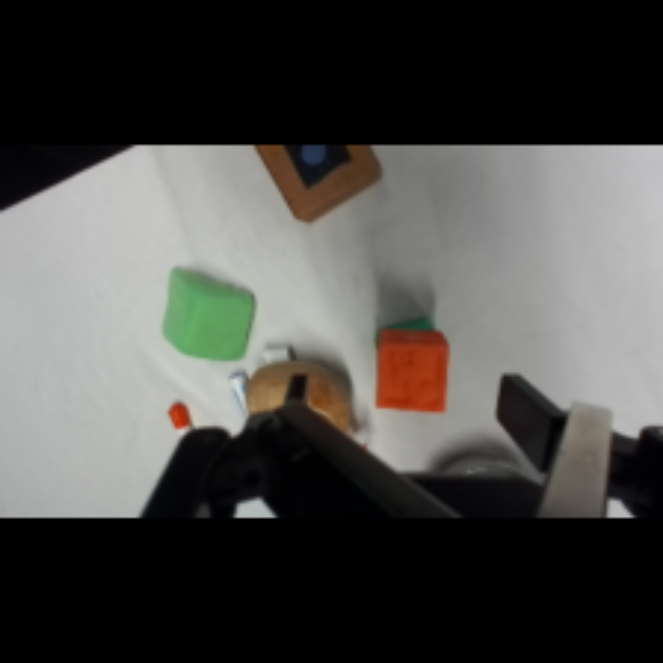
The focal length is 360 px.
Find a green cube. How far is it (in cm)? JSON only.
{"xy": [205, 318], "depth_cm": 36.0}
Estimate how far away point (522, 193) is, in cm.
33.4
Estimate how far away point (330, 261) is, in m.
0.372
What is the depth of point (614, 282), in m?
0.337
